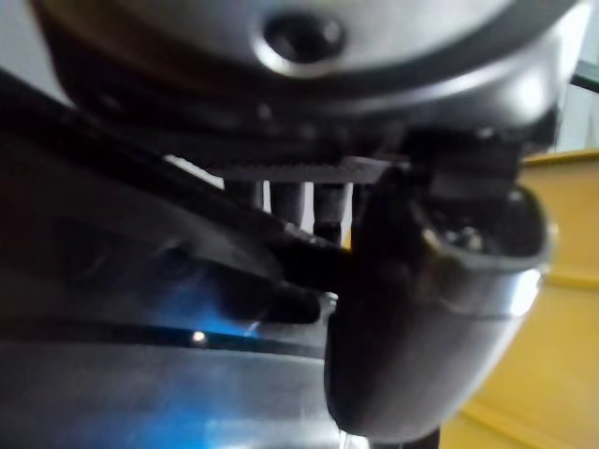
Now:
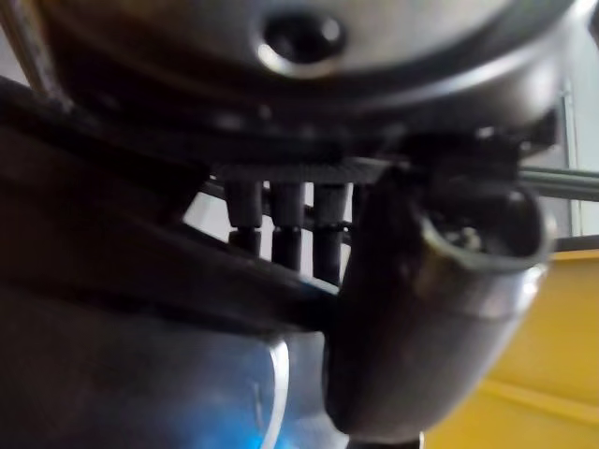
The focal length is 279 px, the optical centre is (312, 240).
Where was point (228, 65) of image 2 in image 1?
on the gripper
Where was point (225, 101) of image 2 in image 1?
on the gripper
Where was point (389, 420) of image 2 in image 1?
on the gripper
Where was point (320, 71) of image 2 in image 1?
moved
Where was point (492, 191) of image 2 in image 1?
on the gripper
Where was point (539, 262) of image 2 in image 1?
on the gripper
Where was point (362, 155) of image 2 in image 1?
on the gripper
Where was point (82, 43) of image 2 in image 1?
on the gripper
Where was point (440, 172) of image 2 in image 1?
on the gripper
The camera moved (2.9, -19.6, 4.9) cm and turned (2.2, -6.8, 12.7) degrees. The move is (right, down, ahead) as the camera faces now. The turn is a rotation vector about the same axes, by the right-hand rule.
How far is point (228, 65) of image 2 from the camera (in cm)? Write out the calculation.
In image 1: it moves with the camera, so can't triangulate
Depth by eye ≈ 4.2 cm
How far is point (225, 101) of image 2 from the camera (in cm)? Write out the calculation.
In image 1: it moves with the camera, so can't triangulate
Depth by eye ≈ 4.4 cm
